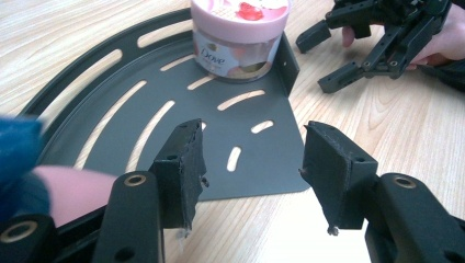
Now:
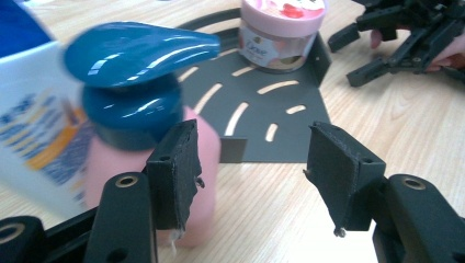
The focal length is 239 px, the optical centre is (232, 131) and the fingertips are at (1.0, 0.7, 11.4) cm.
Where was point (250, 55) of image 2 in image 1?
[206, 64]
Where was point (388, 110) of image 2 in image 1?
[365, 118]
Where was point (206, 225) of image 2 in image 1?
out of view
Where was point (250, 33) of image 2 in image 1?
[203, 39]
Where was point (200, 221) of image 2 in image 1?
out of view
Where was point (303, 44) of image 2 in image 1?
[266, 49]
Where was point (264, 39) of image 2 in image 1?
[220, 46]
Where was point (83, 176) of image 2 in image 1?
out of view
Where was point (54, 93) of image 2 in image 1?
out of view
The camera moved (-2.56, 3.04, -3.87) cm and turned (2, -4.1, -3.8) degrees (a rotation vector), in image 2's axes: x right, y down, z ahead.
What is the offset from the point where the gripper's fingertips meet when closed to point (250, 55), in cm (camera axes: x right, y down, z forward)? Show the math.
In image 1: (206, 64)
Lens distortion: small
Without the rotation = (206, 64) rotated by (-2, 4.1, 3.8) degrees = (228, 72)
Parallax in x = 228 − 250 = -22 px
Pixels from centre = 228 − 232 = -4 px
Depth = (focal length × move right − pixels from centre × move ahead) ÷ parallax = (239 × (-2.56) − (-4) × (-3.87)) ÷ (-22) = (-611.84 − 15.48) ÷ (-22) = -627.32 ÷ (-22) = 28.5 cm
Right of the camera = (x − centre x) × depth ÷ focal length = (250 − 232) × 28.5 ÷ 239 = 2.1 cm
Down from the camera = (y − centre y) × depth ÷ focal length = (55 − 131) × 28.5 ÷ 239 = -9.1 cm
Offset = (right, down, depth) − fingertips = (2.1, -9.1, 28.5) − (1.0, 0.7, 11.4) = (1.1, -9.8, 17.1) cm
Between the fingers? no
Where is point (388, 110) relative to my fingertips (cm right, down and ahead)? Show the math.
In image 1: (365, 118)
Lens distortion: small
Without the rotation = (365, 118) rotated by (-2, 4.1, 3.8) degrees = (389, 136)
Parallax in y = 136 − 110 = 26 px
Pixels from centre = 136 − 131 = 5 px
Depth = (focal length × move down − pixels from centre × move ahead) ÷ parallax = (239 × 3.04 − 5 × (-3.87)) ÷ 26 = (726.56 − (-19.35)) ÷ 26 = 745.91 ÷ 26 = 28.7 cm
Right of the camera ≈ 18.9 cm
Down from the camera ≈ -2.6 cm
Offset = (right, down, depth) − fingertips = (18.9, -2.6, 28.7) − (1.0, 0.7, 11.4) = (17.9, -3.3, 17.3) cm
Between the fingers? no
